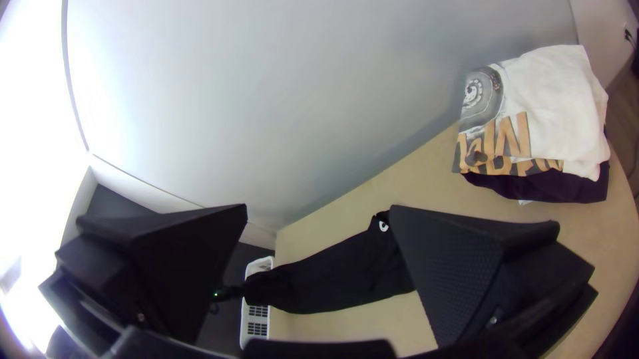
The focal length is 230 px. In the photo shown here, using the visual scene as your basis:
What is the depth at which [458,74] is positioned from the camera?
1.694ft

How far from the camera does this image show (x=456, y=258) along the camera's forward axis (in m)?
0.055

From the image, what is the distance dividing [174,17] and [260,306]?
142.7 cm

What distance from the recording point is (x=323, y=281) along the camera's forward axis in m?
0.649

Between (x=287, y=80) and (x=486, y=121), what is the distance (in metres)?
0.468

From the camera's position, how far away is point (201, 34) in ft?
1.471

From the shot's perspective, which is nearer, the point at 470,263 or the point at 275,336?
the point at 470,263

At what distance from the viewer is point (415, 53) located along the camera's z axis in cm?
48.9

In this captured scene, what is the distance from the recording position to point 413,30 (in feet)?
1.450

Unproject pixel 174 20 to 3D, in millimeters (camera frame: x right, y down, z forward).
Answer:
(-358, -324, 407)

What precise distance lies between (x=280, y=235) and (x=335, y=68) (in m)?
0.805

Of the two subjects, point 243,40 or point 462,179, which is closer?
point 462,179

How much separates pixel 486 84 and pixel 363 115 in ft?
1.279

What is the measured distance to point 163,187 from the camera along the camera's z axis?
1.082m

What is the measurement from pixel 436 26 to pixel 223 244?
1.867 feet

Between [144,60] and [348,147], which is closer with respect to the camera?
[144,60]

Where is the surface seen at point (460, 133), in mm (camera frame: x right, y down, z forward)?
(242, -32, 341)

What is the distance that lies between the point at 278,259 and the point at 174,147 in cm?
66.9

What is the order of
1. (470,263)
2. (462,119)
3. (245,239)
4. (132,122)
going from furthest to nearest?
(245,239)
(132,122)
(462,119)
(470,263)

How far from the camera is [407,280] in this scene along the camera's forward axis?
0.426 meters

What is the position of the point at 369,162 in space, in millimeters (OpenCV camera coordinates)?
(181, 37, 822)

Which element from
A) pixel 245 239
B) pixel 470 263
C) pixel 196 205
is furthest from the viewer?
pixel 245 239

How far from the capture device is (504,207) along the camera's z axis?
0.318 meters
